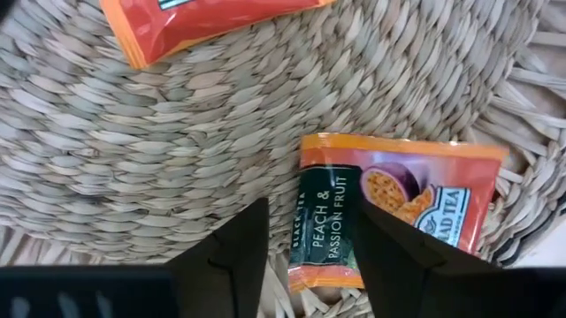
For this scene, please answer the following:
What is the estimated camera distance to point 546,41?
105 mm

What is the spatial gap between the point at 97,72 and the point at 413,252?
10.5cm

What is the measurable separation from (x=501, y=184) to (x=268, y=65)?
0.354ft

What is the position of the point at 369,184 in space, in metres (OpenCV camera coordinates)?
(0.029, 0.008, 0.100)

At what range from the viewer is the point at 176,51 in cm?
8.9

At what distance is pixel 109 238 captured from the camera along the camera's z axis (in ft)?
0.350

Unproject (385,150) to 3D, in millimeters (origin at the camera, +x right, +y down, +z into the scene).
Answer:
(35, -4, 99)

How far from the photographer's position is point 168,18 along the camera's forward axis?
0.084 m

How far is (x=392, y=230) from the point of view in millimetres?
76

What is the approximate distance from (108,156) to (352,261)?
0.314 feet

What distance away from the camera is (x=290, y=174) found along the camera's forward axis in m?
0.108

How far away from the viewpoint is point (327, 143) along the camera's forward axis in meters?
0.099

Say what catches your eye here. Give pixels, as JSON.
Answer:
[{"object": "peach tea sachet", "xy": [388, 208]}]

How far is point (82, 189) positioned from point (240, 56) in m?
0.073

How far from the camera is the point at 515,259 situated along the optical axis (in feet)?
0.429
